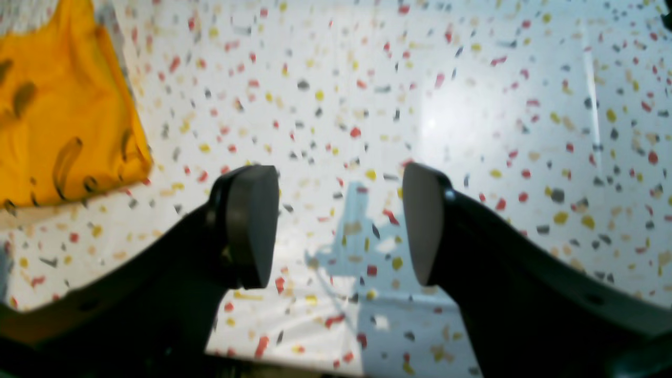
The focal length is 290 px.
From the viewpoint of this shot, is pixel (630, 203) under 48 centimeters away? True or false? true
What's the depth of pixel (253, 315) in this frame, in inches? 11
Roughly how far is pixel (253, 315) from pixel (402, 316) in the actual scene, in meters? 0.14
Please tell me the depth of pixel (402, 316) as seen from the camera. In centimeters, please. 28
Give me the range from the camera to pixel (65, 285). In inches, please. 11
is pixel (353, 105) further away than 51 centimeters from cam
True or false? false
